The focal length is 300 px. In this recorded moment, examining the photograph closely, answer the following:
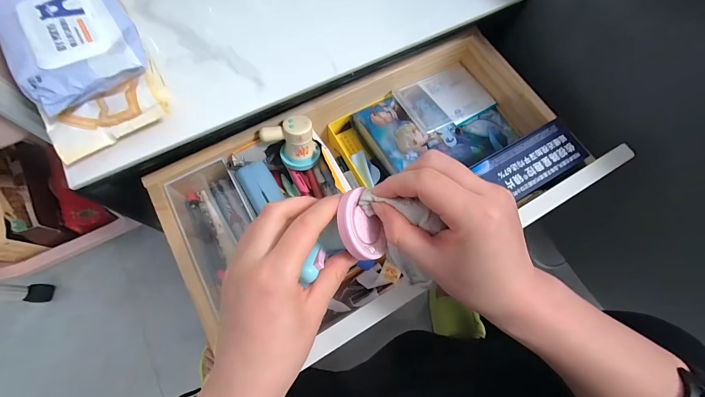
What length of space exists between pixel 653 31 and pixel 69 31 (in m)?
0.554

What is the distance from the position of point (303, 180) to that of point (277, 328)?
24.4cm

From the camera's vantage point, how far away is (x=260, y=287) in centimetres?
17.5

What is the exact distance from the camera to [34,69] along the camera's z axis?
10.23 inches

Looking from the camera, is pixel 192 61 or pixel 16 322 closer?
pixel 192 61

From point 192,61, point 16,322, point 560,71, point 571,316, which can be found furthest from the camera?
point 16,322

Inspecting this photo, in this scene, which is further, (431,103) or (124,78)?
(431,103)

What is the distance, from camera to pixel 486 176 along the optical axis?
350 millimetres

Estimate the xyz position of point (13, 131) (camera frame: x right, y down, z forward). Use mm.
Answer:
(-393, -77, 349)

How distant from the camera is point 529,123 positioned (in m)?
0.411

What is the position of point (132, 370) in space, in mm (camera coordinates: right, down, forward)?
(-469, 365, 643)

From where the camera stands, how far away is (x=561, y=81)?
396mm

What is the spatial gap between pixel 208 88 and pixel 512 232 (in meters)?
0.316

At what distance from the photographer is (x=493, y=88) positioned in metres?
0.441

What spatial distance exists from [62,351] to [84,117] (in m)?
0.667

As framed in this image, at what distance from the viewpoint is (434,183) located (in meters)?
0.177

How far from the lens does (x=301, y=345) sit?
0.188m

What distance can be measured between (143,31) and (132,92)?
0.109 metres

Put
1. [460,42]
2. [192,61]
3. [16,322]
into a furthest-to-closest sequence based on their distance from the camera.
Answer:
[16,322] > [460,42] > [192,61]

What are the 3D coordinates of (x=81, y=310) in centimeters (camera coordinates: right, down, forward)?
(-60.3, 24.8, 67.1)

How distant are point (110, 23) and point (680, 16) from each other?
529 mm

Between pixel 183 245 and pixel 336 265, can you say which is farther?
pixel 183 245

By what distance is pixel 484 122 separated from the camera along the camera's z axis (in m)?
0.434
